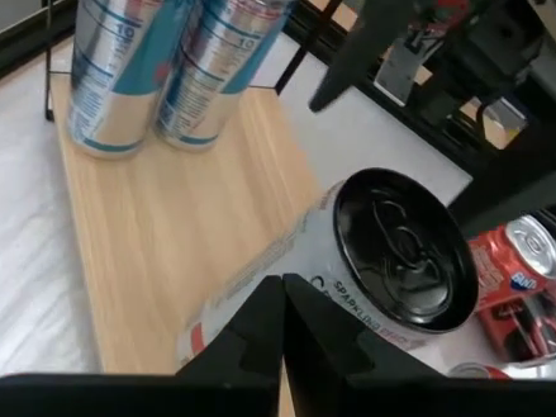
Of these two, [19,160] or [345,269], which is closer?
[345,269]

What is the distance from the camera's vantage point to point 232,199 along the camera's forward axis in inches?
11.97

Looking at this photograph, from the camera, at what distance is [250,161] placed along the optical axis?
13.06 inches

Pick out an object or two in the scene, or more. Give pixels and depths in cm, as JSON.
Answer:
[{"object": "white sleeve", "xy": [388, 273], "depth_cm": 11.7}]

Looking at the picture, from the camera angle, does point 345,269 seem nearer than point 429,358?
Yes

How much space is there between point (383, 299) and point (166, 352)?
159mm

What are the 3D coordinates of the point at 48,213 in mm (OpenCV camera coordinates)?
(-161, 3, 273)

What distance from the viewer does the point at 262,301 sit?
8.7 centimetres

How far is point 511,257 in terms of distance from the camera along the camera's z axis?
311 mm

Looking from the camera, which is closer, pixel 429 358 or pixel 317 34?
pixel 317 34

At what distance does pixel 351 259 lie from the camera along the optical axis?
0.113 meters

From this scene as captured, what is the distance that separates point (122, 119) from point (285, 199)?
5.65 inches

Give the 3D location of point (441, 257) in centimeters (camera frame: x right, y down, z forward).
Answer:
(5.0, 1.5, 13.0)

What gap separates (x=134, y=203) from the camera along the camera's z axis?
26.3cm

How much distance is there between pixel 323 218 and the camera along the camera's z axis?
0.120 meters

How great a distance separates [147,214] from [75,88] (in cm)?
8.8

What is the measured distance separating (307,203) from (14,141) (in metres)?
0.229

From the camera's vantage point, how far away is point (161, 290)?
0.799ft
